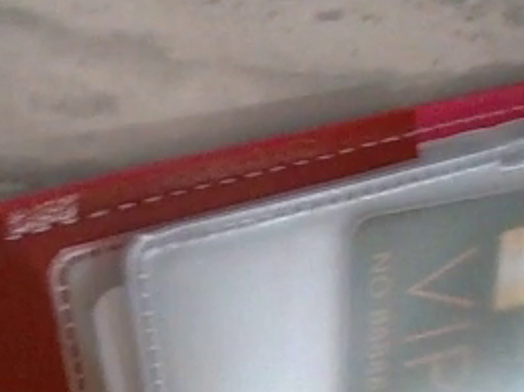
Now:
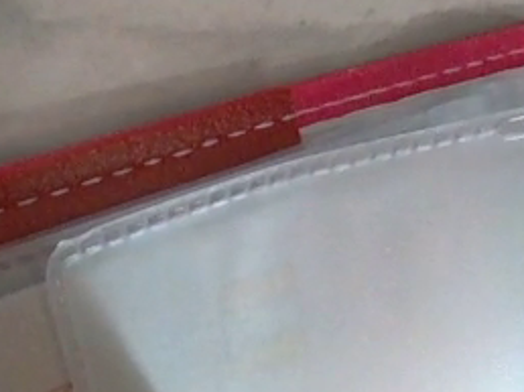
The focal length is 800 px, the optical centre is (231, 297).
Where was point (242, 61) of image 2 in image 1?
[330, 99]
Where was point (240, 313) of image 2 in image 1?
[316, 311]
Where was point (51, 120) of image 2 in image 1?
[174, 141]
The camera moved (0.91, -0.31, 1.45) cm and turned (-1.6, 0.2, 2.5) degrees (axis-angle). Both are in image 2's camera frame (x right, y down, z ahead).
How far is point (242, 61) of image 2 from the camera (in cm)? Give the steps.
Match in image 1: (330, 99)
Lens distortion: small
With the camera's turn undone = (330, 99) rotated by (1.6, -0.2, -2.5) degrees = (319, 71)
Shift in x = 319 - 242 = 77 px
Pixels from centre = 319 - 231 = 88 px
Depth = (focal length * move right - pixels from centre * move ahead) / shift = (800 * 0.91 - 88 * 1.45) / 77 = (728 - 127.6) / 77 = 600.4 / 77 = 7.8 cm
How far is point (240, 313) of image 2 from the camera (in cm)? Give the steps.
Match in image 1: (316, 311)
Lens distortion: small
With the camera's turn undone = (316, 311) rotated by (1.6, -0.2, -2.5) degrees = (313, 285)
Shift in x = 313 - 240 = 73 px
Pixels from centre = 313 - 231 = 82 px
Depth = (focal length * move right - pixels from centre * move ahead) / shift = (800 * 0.91 - 82 * 1.45) / 73 = (728 - 118.9) / 73 = 609.1 / 73 = 8.3 cm
